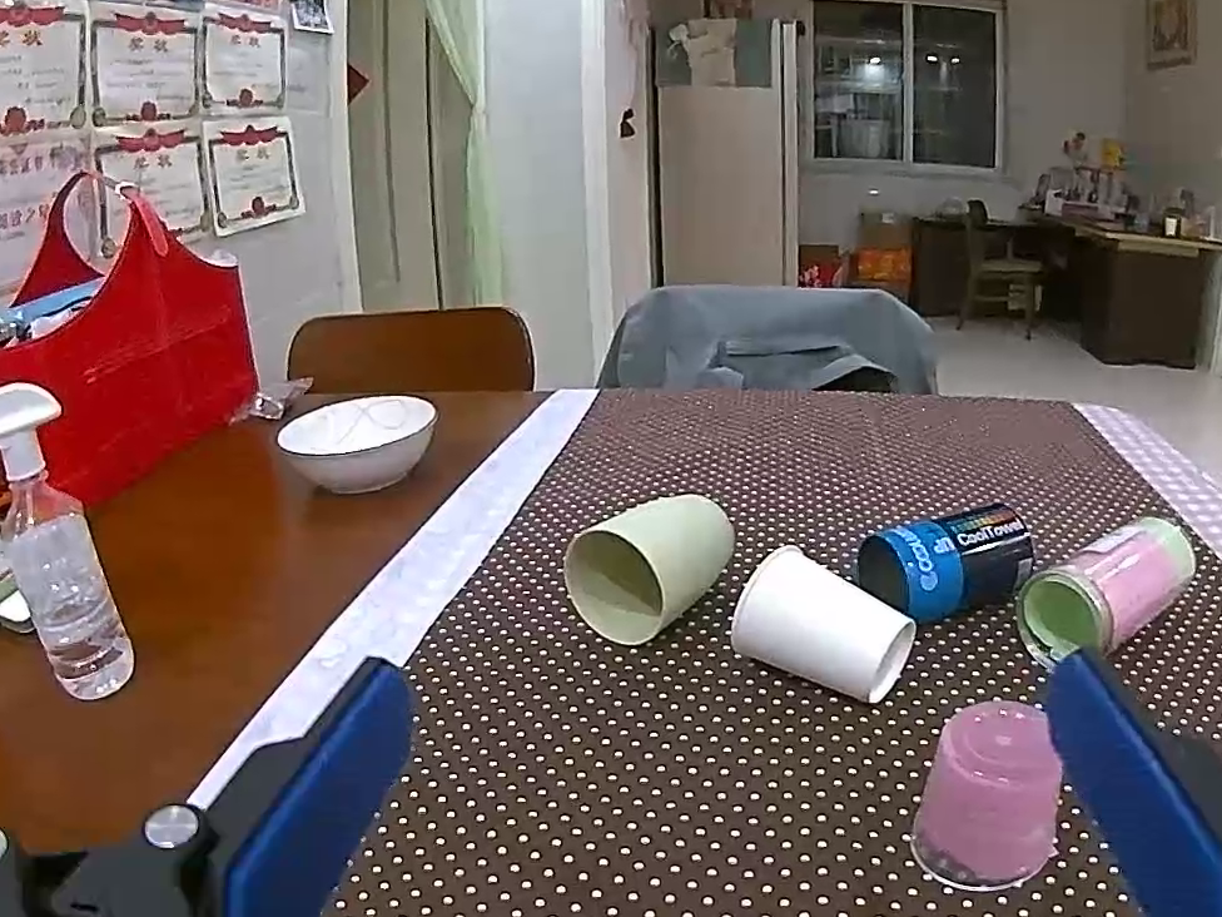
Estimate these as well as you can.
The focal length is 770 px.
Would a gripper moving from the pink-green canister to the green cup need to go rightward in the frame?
no
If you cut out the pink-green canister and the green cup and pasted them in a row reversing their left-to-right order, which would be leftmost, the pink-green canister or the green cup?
the pink-green canister
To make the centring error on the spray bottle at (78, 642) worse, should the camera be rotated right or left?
right
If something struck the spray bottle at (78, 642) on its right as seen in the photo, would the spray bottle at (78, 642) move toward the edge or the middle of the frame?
the edge
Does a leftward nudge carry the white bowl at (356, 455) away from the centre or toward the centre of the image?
away from the centre
